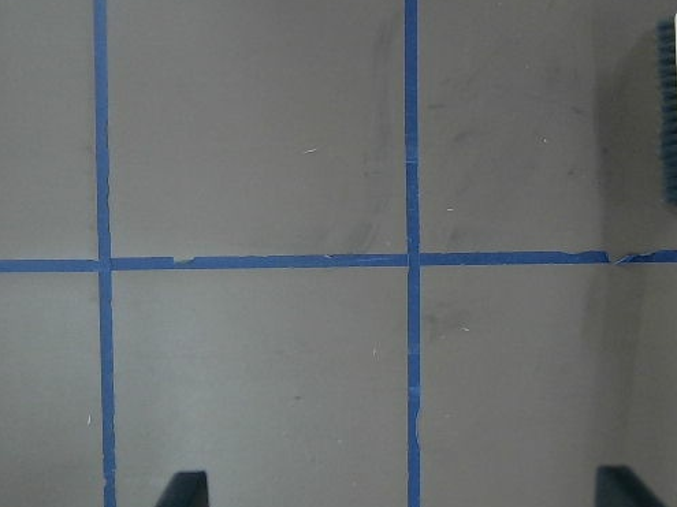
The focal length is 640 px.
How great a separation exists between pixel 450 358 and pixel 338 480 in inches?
5.21

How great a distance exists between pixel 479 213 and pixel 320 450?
0.226 metres

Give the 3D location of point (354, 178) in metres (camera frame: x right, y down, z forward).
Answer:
(0.013, -0.059, 0.496)

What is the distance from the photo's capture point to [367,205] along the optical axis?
49.7 cm

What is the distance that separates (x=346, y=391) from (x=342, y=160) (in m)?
0.182

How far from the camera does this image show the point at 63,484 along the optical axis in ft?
1.682

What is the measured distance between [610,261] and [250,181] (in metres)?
0.289

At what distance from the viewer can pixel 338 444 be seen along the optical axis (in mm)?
505

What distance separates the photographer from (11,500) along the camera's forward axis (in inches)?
20.25

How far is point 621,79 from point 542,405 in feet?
0.858

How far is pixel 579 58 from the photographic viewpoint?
488 mm

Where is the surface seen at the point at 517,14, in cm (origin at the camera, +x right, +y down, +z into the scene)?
(13.8, -18.4, 48.7)

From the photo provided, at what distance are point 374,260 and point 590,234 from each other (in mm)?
170

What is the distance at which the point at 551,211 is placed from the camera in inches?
19.42

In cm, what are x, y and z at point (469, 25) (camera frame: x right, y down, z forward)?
(10.1, -17.6, 48.9)

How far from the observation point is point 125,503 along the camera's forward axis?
1.680 ft

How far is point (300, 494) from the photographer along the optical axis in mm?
508

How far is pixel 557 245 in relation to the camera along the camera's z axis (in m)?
0.494
